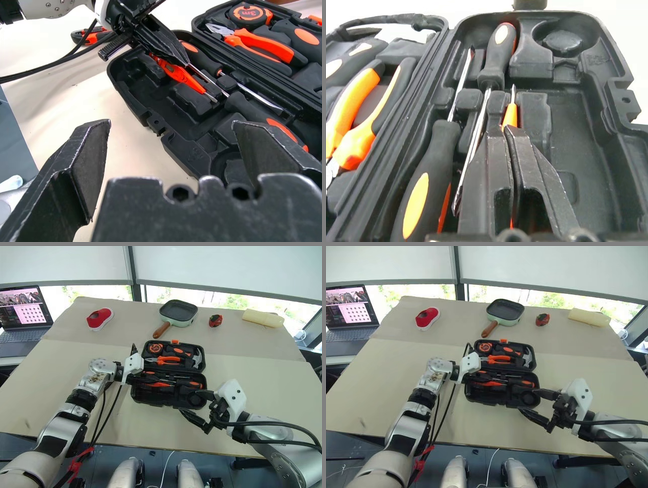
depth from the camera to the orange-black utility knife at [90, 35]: 334 mm
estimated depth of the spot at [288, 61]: 257 mm
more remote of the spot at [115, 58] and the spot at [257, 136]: the spot at [115, 58]
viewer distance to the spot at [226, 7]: 332 mm
